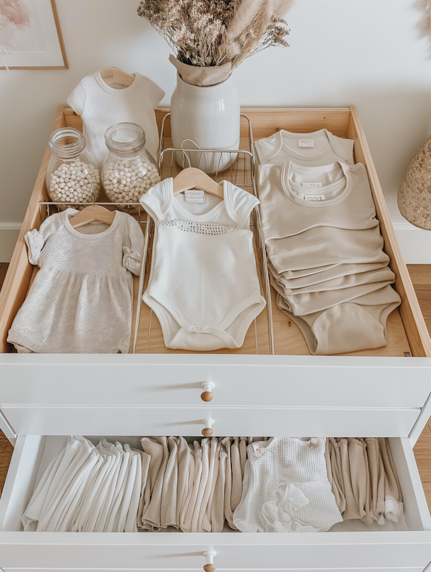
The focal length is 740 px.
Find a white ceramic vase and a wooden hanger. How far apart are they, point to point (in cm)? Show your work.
White ceramic vase: at (205, 123), depth ≈ 162.3 cm
Wooden hanger: at (196, 182), depth ≈ 159.4 cm
Gap in the image plane ≈ 13.4 cm
Depth gap = 162.3 - 159.4 = 2.9 cm
Distance = √(gap in the image plane² + depth gap²) = √(13.4² + 2.9²) = 13.7 cm
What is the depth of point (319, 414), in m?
1.510
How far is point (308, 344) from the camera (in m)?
1.456
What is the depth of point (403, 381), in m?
1.385
